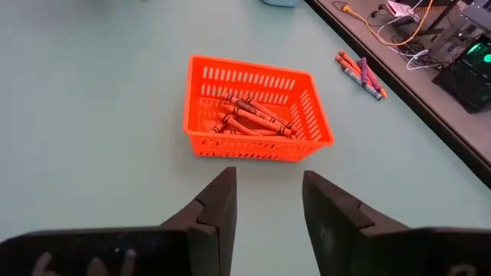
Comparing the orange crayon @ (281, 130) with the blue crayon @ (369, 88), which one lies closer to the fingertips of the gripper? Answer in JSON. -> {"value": "orange crayon"}
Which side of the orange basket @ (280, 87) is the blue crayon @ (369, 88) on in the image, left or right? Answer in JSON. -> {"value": "right"}
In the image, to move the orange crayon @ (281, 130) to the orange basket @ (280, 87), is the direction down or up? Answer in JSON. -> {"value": "up"}
